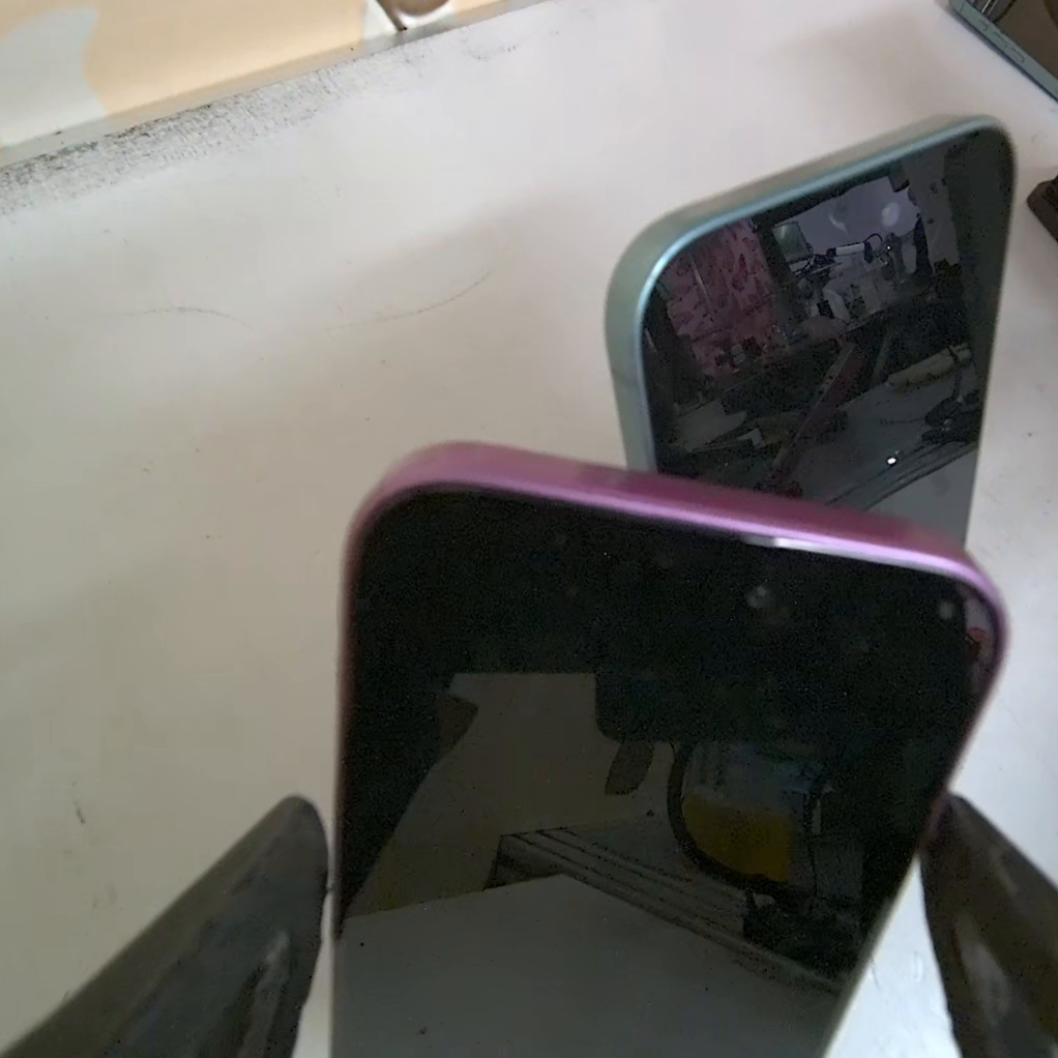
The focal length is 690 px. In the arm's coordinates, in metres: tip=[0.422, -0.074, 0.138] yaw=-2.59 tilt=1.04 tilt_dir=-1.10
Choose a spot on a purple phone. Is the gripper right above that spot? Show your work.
Purple phone: at (657, 737)
Spot straight below the gripper: (629, 829)
Offset right in the image ≈ 0.000 m
Offset up in the image ≈ 0.007 m
Image right, in the arm's axes = (cos(yaw), sin(yaw)) = (cos(-2.59), sin(-2.59)) = (-0.852, -0.524)
Image up, in the arm's axes = (-sin(yaw), cos(yaw)) = (0.524, -0.852)
Move = offset right · image right + offset up · image up = 0.000 · (-0.852, -0.524) + 0.007 · (0.524, -0.852) = (0.004, -0.006) m
Target = tip + move = (0.422, -0.074) + (0.004, -0.006) = (0.426, -0.080) m
Length of the move = √(0.004² + (-0.006)²) = 0.007 m
Lined up (within 0.02 m)? 0.007 < 0.02, so yes
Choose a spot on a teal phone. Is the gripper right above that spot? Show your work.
Teal phone: at (819, 326)
Spot straight below the gripper: (629, 829)
Offset right in the image ≈ 0.022 m
Offset up in the image ≈ 0.055 m
Image right, in the arm's axes = (cos(yaw), sin(yaw)) = (cos(-2.59), sin(-2.59)) = (-0.852, -0.524)
Image up, in the arm's axes = (-sin(yaw), cos(yaw)) = (0.524, -0.852)
Move = offset right · image right + offset up · image up = 0.022 · (-0.852, -0.524) + 0.055 · (0.524, -0.852) = (0.010, -0.058) m
Target = tip + move = (0.422, -0.074) + (0.010, -0.058) = (0.432, -0.132) m
Length of the move = √(0.010² + (-0.058)²) = 0.059 m
Lined up (within 0.02 m)? 0.059 ≥ 0.02, so no
